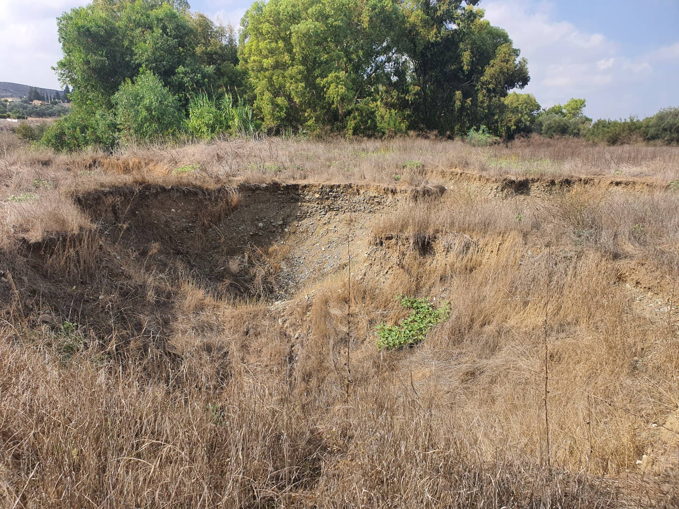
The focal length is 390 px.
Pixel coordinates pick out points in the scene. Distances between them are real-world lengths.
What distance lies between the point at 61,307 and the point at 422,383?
4755mm

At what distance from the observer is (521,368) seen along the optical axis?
4.76 m

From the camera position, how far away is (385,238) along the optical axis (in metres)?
7.10

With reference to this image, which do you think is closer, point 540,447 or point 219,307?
point 540,447

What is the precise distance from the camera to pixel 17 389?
9.08 feet

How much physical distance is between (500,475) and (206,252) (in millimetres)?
6485

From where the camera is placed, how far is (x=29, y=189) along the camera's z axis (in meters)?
6.82

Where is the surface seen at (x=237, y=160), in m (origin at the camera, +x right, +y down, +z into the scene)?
(-2.46, -2.27, 9.28)

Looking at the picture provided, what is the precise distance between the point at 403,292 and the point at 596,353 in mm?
2788

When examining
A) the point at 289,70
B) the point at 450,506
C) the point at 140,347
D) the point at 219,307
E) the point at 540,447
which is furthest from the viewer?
the point at 289,70

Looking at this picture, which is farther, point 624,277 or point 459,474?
point 624,277

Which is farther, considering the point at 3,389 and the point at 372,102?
the point at 372,102

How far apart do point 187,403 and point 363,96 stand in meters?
18.6

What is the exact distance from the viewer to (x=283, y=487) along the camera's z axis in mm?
2465

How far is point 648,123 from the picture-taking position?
19.0 metres

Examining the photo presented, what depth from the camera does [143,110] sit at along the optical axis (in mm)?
11344

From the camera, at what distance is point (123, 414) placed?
100 inches

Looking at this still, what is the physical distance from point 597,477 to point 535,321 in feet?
10.0

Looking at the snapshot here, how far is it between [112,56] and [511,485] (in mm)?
19425

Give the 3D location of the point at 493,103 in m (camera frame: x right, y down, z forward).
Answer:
(7.44, -7.29, 18.66)

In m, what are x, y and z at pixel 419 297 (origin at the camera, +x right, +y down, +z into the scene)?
(1.34, 0.72, 6.52)

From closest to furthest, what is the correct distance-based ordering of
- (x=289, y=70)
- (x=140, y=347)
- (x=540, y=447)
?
(x=540, y=447) → (x=140, y=347) → (x=289, y=70)

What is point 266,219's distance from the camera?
809 centimetres
